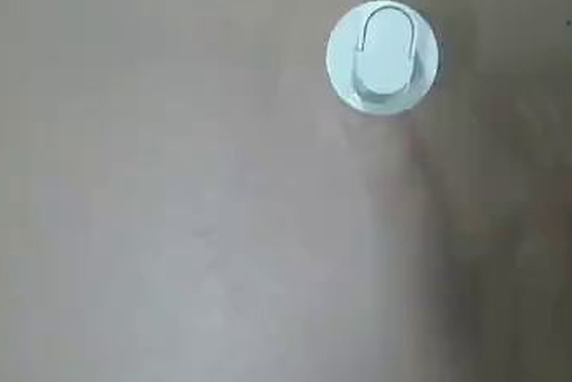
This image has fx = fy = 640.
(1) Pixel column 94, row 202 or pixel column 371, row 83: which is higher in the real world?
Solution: pixel column 371, row 83
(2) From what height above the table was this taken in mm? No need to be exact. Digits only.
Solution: 578
